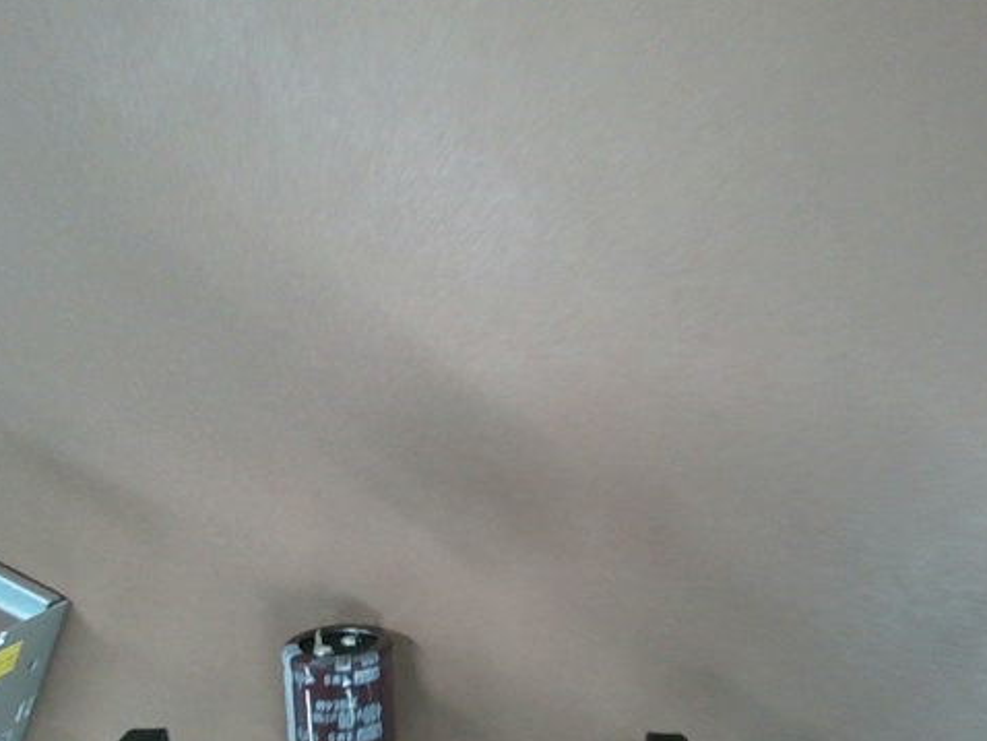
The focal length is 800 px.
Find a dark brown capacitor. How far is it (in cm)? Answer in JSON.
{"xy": [337, 721], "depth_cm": 21.4}
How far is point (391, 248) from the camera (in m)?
0.215
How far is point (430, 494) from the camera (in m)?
0.225
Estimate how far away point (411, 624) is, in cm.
23.2
